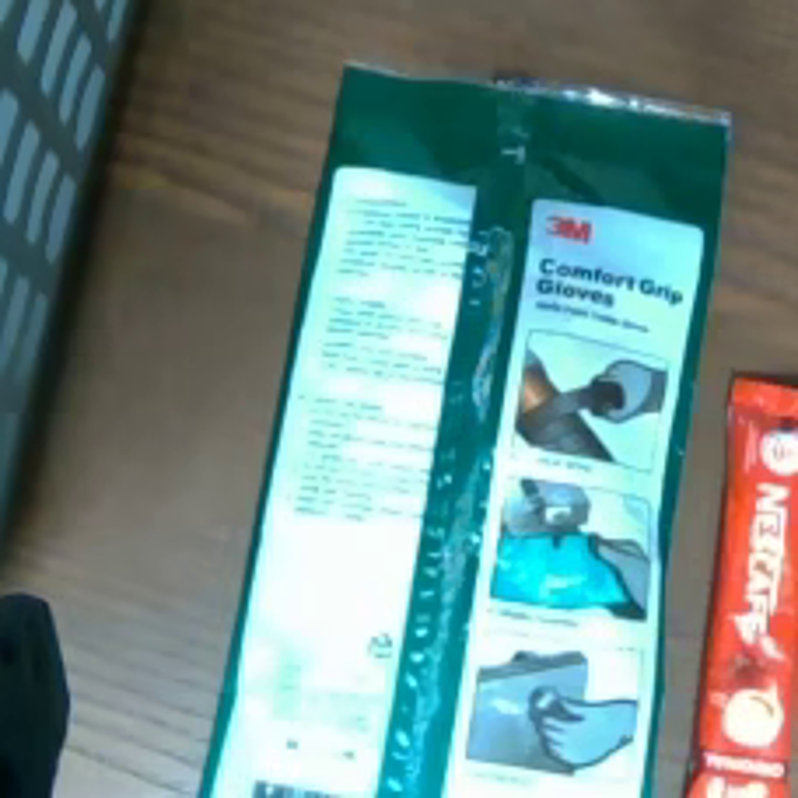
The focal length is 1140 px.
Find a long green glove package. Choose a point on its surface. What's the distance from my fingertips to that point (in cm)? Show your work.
Where the fingertips would meet: at (521, 661), depth ≈ 9.5 cm
Long green glove package: at (435, 726), depth ≈ 34.2 cm
Forward = object depth - fingertip depth = 34.2 - 9.5 = 24.7 cm
Right of the fingertips ≈ -2.8 cm
Down from the fingertips ≈ 10.7 cm
Total distance = sqrt(forward^2 + right^2 + down^2) = sqrt(24.7^2 + (-2.8)^2 + 10.7^2) = 27.1 cm
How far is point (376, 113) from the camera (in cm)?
40.2
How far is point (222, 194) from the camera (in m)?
0.394
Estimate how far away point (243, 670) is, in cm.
34.7
